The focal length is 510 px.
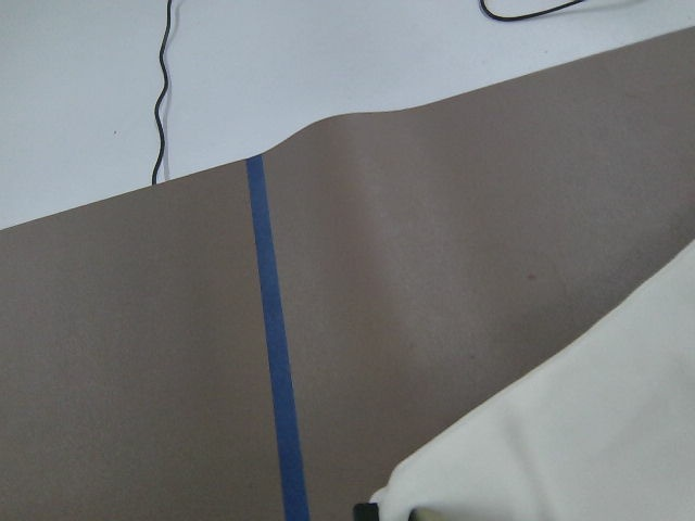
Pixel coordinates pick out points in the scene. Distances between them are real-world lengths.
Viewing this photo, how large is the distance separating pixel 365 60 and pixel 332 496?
29.9cm

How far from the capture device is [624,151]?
10.10 inches

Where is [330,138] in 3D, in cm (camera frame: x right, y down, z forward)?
(-1.0, -7.4, 30.0)

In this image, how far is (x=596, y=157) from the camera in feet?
0.85

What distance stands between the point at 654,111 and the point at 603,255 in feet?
0.31

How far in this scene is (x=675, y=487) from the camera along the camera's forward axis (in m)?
0.19

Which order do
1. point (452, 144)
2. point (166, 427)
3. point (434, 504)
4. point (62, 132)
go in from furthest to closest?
1. point (62, 132)
2. point (452, 144)
3. point (166, 427)
4. point (434, 504)

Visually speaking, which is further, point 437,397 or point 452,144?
point 452,144

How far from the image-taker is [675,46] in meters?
0.28

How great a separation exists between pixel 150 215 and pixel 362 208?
12.8cm

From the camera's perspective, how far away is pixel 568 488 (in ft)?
0.64

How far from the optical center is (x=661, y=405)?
203 millimetres

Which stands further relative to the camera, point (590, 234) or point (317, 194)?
point (317, 194)

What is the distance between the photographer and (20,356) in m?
0.27

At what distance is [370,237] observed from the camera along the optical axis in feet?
0.86

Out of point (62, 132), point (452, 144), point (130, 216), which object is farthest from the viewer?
point (62, 132)

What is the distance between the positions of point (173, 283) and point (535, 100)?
0.739 feet

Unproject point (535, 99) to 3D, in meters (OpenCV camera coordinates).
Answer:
(0.106, -0.092, 0.284)

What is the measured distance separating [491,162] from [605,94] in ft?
0.24

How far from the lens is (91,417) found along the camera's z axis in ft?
0.80

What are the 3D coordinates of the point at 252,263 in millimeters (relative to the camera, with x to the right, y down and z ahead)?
(-51, 0, 269)

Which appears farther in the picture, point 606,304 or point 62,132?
point 62,132
